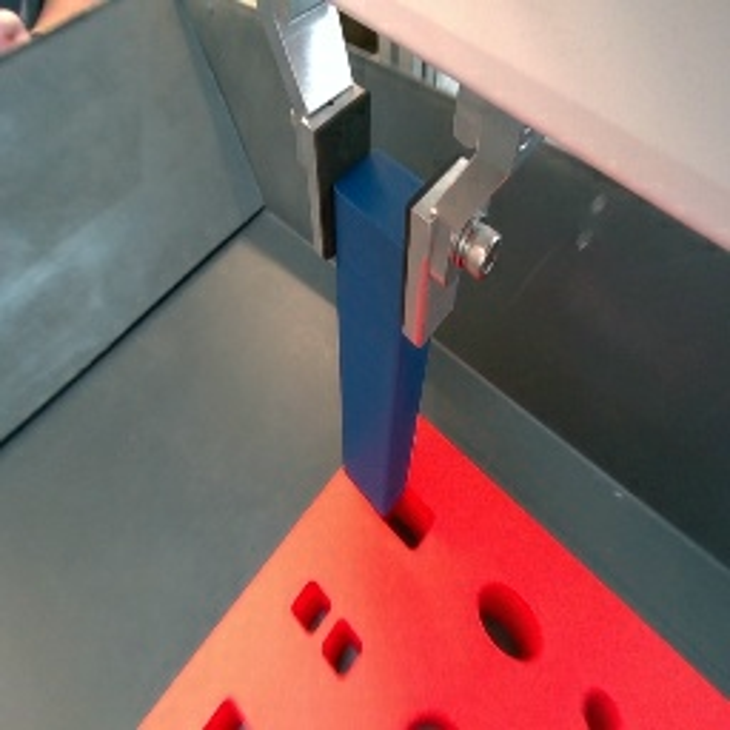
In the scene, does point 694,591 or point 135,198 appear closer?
point 694,591

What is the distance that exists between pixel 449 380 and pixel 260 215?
0.847ft

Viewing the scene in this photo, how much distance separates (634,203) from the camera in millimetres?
247

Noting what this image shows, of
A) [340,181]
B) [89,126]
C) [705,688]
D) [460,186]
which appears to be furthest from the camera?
[89,126]

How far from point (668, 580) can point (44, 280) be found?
0.527m

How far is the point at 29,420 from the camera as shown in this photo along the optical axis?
0.390m

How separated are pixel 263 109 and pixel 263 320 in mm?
154

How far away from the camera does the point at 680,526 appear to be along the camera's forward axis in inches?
12.13

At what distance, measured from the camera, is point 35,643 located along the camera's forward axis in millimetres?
304

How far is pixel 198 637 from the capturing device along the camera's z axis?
0.299 m

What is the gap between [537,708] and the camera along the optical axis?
225 mm

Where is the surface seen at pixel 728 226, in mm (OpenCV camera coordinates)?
(53, -15, 63)

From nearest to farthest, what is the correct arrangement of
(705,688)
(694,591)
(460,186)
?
(460,186), (705,688), (694,591)

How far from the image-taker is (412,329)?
0.135 meters

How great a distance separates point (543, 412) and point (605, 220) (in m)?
0.128

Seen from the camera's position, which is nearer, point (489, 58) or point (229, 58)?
point (489, 58)

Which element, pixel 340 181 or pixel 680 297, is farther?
pixel 680 297

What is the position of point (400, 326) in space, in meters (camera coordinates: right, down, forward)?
(0.014, -0.009, 0.144)

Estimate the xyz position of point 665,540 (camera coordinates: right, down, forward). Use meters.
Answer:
(0.216, 0.092, 0.308)

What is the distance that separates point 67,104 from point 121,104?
46 mm

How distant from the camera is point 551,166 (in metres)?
0.271

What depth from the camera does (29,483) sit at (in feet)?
1.184

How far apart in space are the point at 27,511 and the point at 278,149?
321 mm
